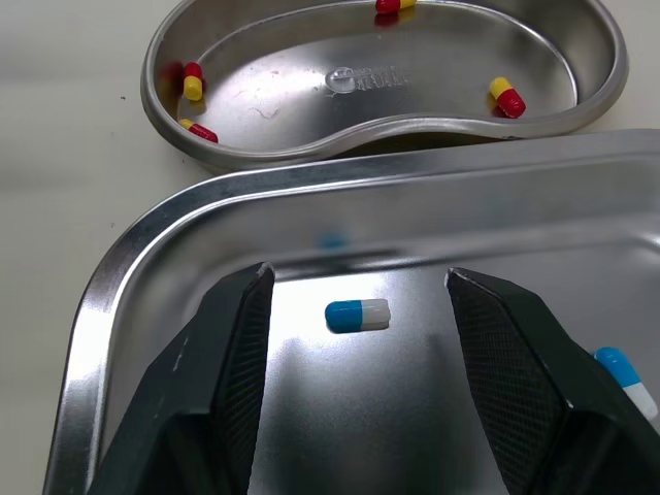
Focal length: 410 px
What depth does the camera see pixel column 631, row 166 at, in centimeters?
12.7 cm
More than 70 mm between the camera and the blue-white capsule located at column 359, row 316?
Yes
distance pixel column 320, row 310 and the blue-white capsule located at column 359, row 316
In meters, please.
0.013 m
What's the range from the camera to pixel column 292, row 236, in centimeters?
13.1 cm
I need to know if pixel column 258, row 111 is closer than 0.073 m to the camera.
No
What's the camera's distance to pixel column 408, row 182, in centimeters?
12.1 cm
